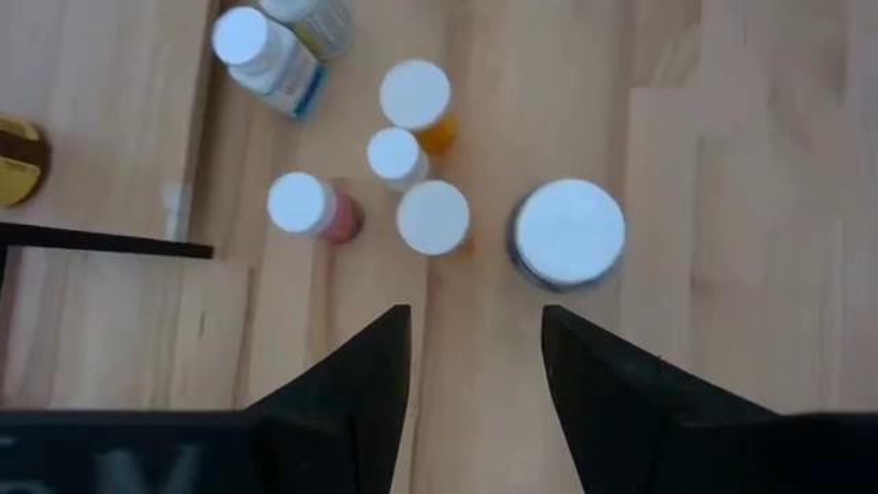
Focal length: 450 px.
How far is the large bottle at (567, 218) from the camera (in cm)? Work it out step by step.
True span ≈ 5.2 cm
Opposite edges: (567, 179), (567, 288)
Span in pixels = 288 − 179 = 109 px
Depth = focal length × true span / span in pixels = 450 × 5.2 / 109 = 21.5 cm
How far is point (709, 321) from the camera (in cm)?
29.9
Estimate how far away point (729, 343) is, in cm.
29.7
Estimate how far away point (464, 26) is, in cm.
34.2
